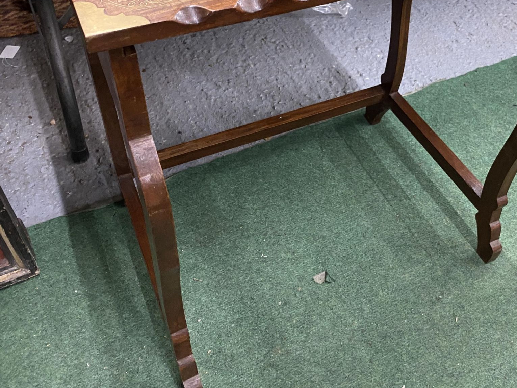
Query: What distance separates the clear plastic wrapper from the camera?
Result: About 1.63 meters.
